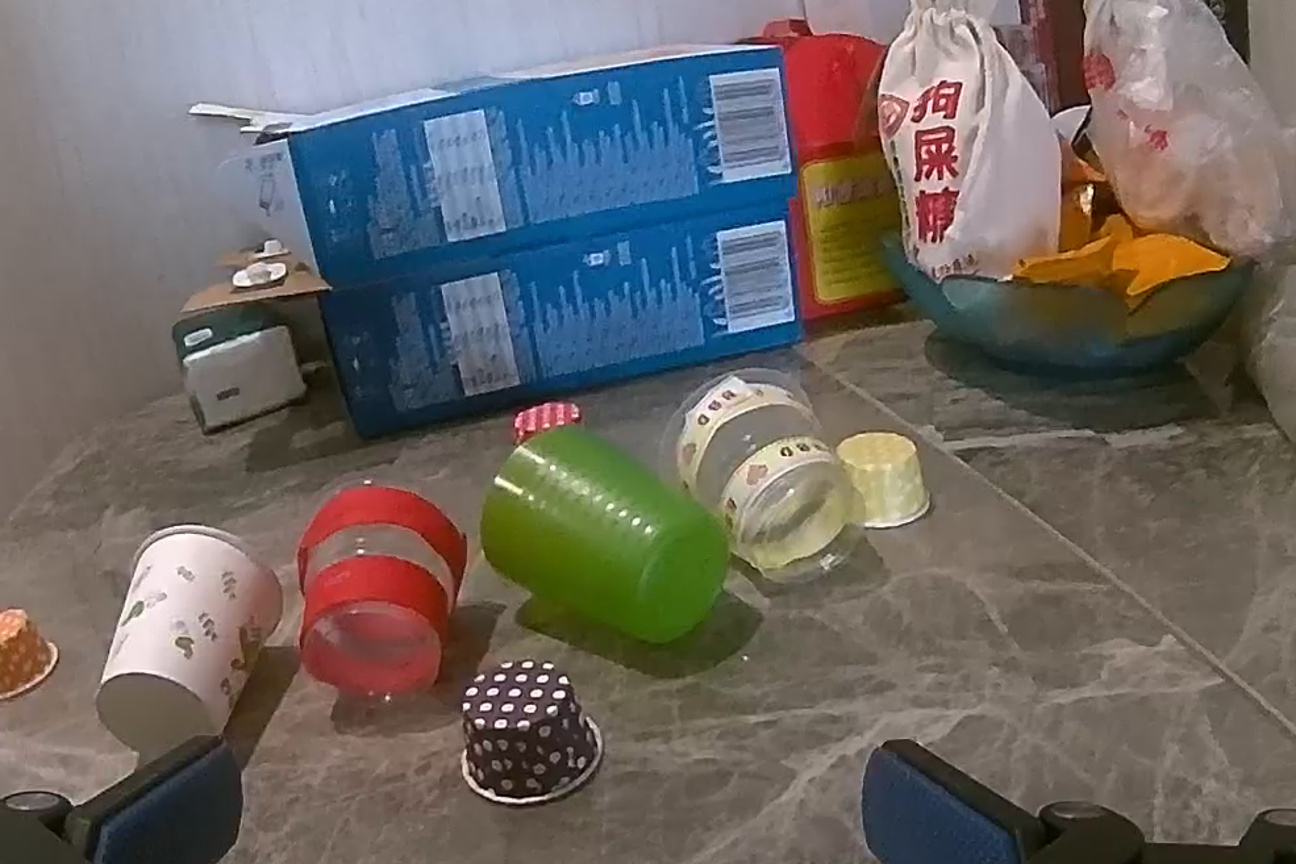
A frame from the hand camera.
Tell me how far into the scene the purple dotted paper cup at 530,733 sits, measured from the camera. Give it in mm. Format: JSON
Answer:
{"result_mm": 278}
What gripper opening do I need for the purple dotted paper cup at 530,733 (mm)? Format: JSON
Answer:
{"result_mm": 48}
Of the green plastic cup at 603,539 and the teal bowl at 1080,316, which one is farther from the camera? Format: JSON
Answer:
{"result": "teal bowl"}
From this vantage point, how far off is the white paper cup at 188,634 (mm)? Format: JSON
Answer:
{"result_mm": 322}
